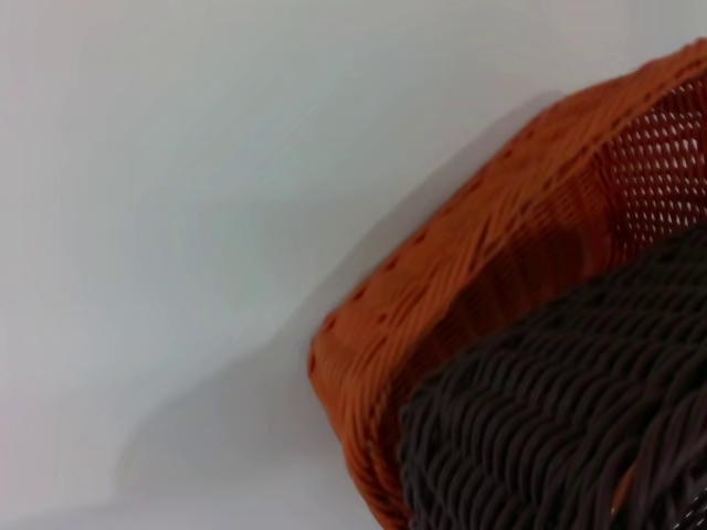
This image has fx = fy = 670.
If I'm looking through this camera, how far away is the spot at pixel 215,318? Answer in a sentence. The camera is separated from the spot at pixel 215,318 by 12.1 inches.
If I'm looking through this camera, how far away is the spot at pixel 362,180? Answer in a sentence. The camera is separated from the spot at pixel 362,180 by 13.3 inches.
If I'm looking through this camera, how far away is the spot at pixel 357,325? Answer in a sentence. The camera is separated from the spot at pixel 357,325 by 11.7 inches.
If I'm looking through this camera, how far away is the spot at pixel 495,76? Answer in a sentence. The camera is separated from the spot at pixel 495,76 by 14.6 inches.
